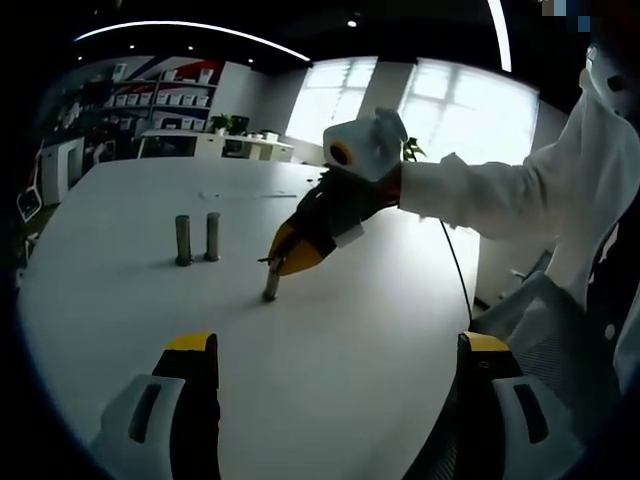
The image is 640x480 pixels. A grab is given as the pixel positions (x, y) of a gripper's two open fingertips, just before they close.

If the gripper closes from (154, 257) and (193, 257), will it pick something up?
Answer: No

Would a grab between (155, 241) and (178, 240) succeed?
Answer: No

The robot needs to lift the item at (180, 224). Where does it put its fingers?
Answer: [[165, 238], [201, 238]]

